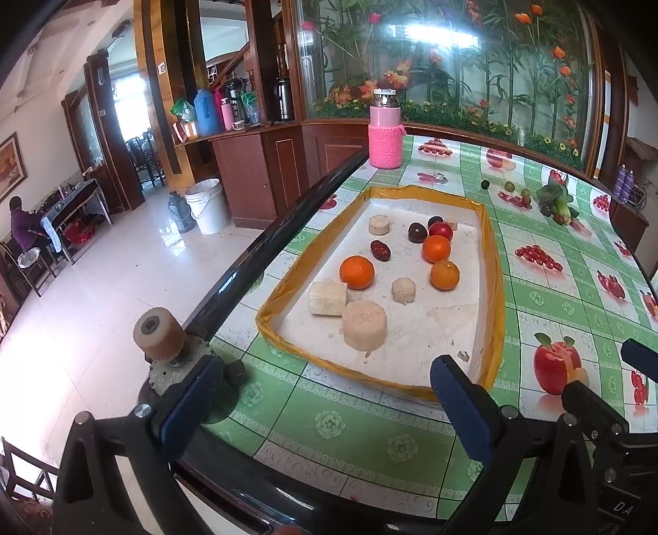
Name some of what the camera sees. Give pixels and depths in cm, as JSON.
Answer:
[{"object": "small wooden knob", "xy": [159, 336], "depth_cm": 12.8}, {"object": "tray", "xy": [492, 288], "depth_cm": 20.3}, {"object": "red tomato", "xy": [441, 231], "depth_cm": 29.1}, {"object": "table", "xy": [370, 445], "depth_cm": 15.3}]

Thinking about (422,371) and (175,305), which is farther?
(175,305)

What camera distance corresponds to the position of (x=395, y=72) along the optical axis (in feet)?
2.994

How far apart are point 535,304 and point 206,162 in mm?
2240

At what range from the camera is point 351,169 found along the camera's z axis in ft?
1.671

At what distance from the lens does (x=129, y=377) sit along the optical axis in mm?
958

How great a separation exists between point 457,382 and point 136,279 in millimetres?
2069

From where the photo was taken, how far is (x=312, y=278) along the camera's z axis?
0.273m

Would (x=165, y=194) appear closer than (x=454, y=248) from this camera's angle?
No

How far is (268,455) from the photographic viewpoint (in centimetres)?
14.9

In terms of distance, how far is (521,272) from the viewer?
25.9cm

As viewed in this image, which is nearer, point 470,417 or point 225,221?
point 470,417

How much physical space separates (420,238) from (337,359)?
0.629 feet

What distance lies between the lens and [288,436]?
0.162m

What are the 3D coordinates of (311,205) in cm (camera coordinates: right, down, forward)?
(-2.2, -12.5, 39.0)

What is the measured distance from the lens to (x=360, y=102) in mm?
1116

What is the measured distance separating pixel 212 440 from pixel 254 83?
169.5 cm

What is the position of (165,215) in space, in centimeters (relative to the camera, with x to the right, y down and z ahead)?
(-172.1, -74.0, 226.5)
